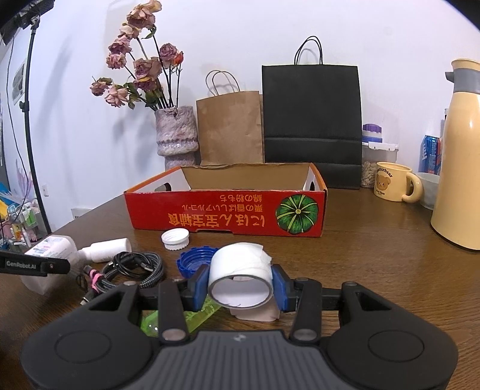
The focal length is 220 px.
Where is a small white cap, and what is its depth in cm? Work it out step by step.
Position in the image: (175, 238)
Edges: (163, 243), (189, 234)
Size in the image = √((189 − 163)² + (243 − 234)²) = 28 px
Physical size ≈ 3.8 cm
Depth = focal length × physical size ÷ size in the image = 220 × 3.8 ÷ 28 = 29.9 cm
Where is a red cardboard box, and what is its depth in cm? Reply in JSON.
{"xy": [255, 199], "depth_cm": 30.0}
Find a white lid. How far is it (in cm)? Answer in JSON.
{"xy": [374, 145], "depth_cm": 46.1}
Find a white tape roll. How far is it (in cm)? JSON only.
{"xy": [240, 270], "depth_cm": 12.1}
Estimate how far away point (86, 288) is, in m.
0.214
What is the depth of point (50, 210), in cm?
119.4
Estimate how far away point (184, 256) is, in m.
0.246
